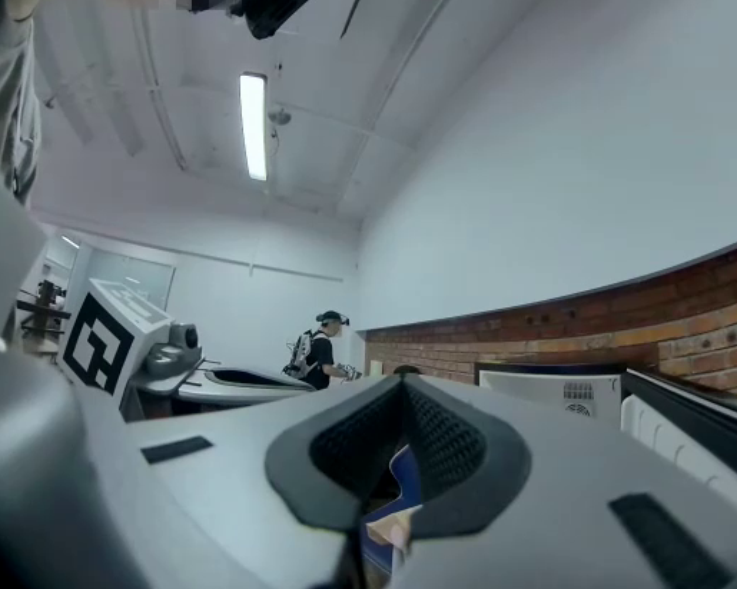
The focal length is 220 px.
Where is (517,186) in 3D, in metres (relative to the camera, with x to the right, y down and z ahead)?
(0.638, -0.465, 0.730)

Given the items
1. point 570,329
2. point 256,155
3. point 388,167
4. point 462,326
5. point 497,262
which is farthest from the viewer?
point 388,167

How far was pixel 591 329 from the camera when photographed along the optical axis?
1.697 ft

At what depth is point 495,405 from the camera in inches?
2.65

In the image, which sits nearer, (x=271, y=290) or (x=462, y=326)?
(x=462, y=326)

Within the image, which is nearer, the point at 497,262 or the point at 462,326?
the point at 497,262

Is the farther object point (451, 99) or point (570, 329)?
point (451, 99)

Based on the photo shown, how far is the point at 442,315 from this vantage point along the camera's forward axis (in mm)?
1173

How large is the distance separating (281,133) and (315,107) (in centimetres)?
53.4

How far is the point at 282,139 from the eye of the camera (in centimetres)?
193.3

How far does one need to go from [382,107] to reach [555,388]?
2128mm

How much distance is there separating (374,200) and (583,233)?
2620 mm

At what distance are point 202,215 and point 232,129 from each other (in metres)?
1.27

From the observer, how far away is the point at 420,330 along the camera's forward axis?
1.63 meters

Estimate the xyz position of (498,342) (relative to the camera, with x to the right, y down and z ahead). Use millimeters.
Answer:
(621, 247, 928)

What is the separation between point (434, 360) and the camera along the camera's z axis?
140.8 cm

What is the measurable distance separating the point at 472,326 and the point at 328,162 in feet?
7.60

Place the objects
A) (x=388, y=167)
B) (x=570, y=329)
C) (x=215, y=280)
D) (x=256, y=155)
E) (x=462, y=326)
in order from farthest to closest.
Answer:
(x=215, y=280) → (x=388, y=167) → (x=256, y=155) → (x=462, y=326) → (x=570, y=329)

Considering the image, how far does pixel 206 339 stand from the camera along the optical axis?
7.815ft

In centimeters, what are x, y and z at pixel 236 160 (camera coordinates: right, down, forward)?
(-172.6, -162.5, 227.9)

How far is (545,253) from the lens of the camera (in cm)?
60.9

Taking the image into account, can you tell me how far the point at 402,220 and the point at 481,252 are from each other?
1045 millimetres

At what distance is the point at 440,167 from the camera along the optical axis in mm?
1339
